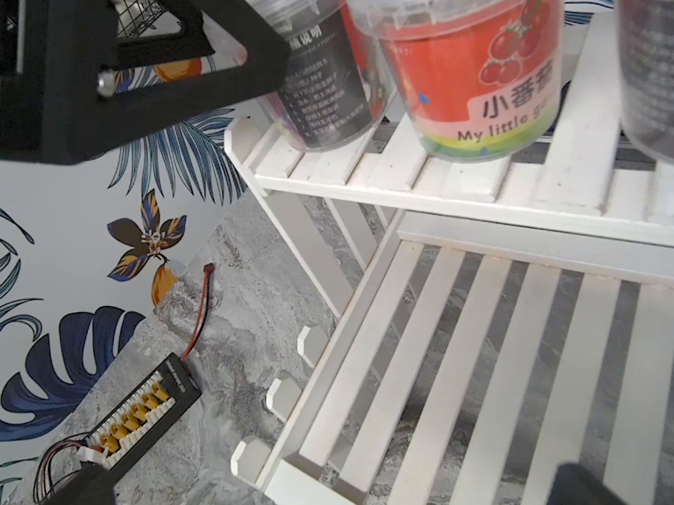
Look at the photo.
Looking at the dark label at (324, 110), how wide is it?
3.5 cm.
